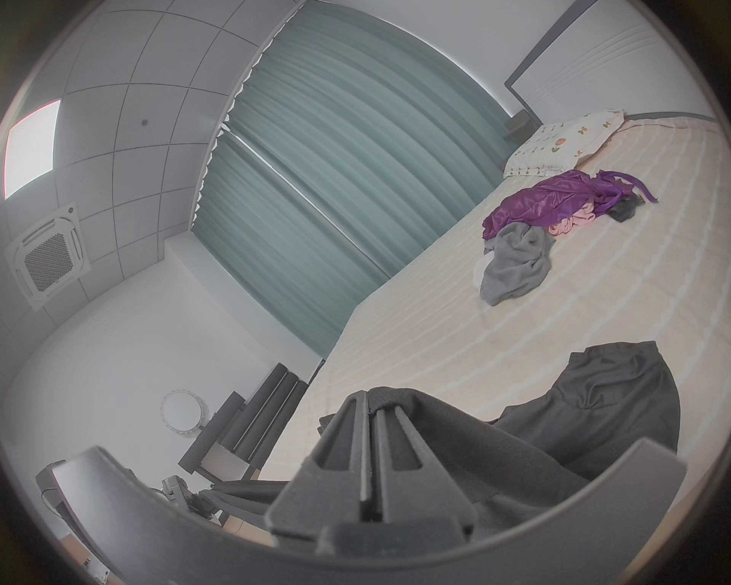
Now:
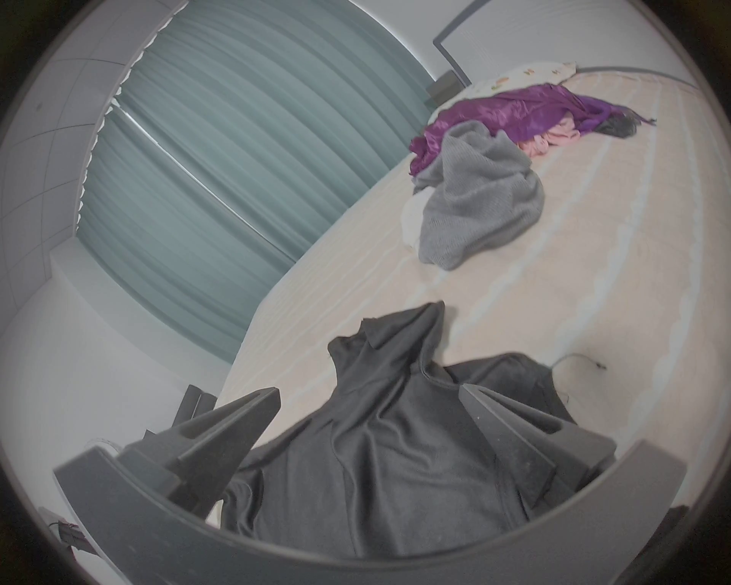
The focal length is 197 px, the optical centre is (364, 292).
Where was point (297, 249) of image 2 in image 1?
[390, 265]
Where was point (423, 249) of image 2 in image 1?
[481, 292]
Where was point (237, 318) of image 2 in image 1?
[325, 316]
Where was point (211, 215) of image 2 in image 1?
[321, 231]
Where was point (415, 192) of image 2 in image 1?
[484, 252]
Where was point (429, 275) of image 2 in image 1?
[482, 306]
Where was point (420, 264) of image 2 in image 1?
[480, 299]
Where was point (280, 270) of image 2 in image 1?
[375, 282]
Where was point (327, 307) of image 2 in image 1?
[423, 317]
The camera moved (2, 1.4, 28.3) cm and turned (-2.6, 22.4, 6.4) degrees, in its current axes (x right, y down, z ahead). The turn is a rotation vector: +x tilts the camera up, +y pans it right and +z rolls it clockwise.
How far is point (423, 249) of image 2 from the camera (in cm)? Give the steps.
Same point in image 1: (481, 292)
Lens distortion: too large to triangulate
Estimated depth ~ 25.0 cm
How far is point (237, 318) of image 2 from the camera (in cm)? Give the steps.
Same point in image 1: (325, 316)
Lens distortion: too large to triangulate
Estimated depth ~ 171.3 cm
